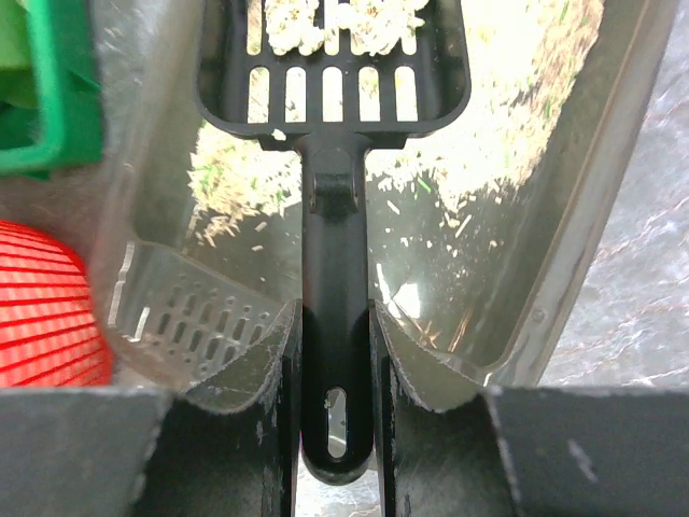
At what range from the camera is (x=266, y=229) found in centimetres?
29.6

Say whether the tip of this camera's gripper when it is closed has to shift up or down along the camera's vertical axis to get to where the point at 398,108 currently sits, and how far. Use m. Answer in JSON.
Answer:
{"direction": "up", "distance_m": 0.073}

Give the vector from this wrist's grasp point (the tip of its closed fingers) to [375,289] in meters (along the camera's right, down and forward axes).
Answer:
(0.025, 0.002, 0.142)

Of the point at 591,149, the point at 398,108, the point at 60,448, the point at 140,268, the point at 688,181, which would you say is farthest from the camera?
the point at 688,181

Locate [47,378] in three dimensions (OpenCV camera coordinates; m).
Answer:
(-0.164, 0.066, 0.231)

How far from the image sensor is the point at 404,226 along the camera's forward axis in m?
0.290

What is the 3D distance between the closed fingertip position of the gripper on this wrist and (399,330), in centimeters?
3.7

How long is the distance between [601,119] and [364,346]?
0.527 feet

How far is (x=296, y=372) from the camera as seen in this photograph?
10.9cm

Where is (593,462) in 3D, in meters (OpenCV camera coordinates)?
(0.018, 0.015, 0.030)

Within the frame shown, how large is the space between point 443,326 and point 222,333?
0.483 feet

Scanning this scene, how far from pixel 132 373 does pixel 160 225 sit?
0.115 m

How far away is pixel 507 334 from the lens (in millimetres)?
220

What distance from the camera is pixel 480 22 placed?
277 mm

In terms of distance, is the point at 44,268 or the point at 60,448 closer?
the point at 60,448

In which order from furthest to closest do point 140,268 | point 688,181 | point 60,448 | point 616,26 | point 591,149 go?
1. point 688,181
2. point 616,26
3. point 140,268
4. point 591,149
5. point 60,448

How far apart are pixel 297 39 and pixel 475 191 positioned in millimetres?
175

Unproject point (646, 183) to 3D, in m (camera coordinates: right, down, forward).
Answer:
(0.207, -0.051, 0.283)

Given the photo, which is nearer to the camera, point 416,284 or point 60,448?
point 60,448

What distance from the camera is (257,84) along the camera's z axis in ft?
0.517

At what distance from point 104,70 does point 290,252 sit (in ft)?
0.631

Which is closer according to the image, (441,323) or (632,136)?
(632,136)

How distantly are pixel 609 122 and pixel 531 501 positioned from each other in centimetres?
21.3

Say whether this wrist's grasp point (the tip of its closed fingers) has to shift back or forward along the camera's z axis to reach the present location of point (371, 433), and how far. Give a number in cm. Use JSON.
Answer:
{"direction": "back", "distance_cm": 2.4}

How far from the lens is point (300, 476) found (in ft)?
0.984

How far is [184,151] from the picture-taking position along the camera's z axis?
284mm

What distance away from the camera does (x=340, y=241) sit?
0.134m
